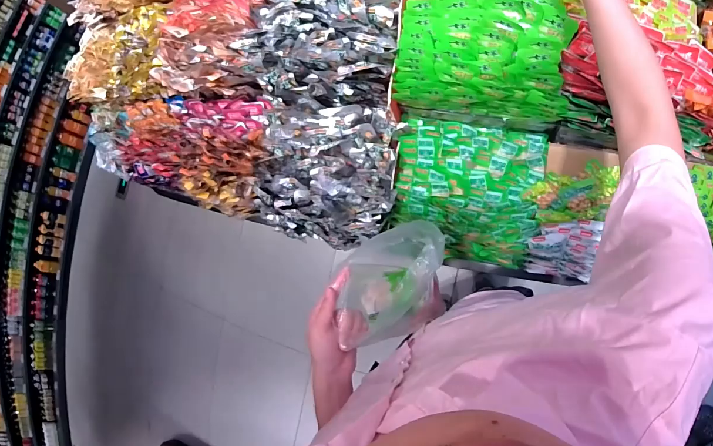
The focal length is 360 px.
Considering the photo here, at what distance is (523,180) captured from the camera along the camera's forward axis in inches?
25.83

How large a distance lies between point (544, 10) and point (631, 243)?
430mm

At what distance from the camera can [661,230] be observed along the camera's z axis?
202mm

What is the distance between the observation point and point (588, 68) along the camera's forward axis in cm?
46.2

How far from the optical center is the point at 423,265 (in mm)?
570

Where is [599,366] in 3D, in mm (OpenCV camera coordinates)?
(148, 94, 174)

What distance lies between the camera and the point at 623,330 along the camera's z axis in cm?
17.6

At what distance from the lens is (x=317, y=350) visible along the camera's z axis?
474 millimetres

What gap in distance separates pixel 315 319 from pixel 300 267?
1.434 metres

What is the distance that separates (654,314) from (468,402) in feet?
0.424

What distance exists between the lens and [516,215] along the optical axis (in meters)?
0.652

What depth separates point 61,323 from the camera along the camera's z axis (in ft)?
12.706

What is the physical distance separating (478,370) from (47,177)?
5361 millimetres

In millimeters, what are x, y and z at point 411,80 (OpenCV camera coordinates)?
(92, -237, 566)

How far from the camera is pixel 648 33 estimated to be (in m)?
0.403

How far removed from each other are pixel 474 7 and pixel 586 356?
1.800 ft

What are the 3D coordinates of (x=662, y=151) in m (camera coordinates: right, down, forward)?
(0.285, -0.057, 0.241)

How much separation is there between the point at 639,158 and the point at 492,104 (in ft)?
1.059
